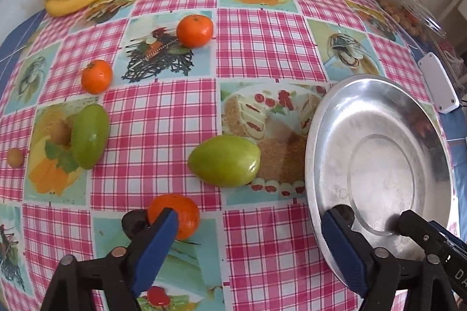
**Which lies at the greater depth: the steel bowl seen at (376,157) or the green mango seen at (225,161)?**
The steel bowl

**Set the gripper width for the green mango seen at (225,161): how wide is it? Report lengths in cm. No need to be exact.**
About 5 cm

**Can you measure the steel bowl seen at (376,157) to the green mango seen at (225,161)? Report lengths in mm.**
About 168 mm

